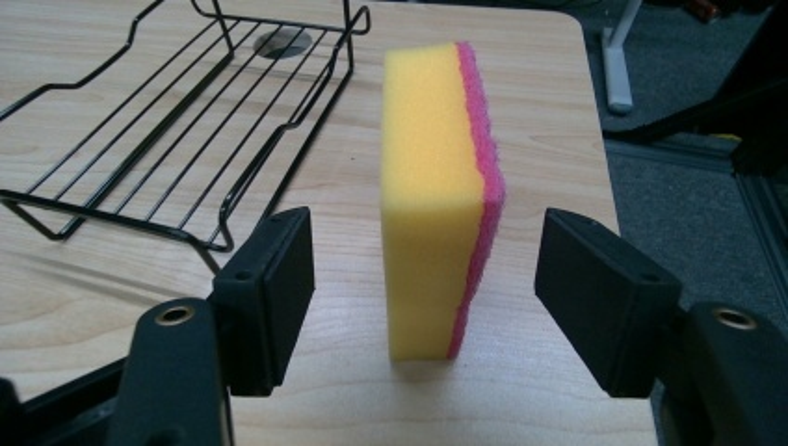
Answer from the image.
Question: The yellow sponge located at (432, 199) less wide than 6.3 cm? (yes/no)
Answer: yes

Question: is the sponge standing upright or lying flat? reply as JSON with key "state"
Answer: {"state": "upright"}

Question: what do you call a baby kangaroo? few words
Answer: A joey

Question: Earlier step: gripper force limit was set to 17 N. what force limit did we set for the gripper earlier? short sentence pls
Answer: The gripper force limit was set to 17 N.

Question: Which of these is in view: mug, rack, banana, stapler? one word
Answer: Rack

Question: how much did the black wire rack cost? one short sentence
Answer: I can't tell the rack's price from a photo.

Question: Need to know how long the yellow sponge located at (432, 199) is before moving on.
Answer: around 12.4 cm

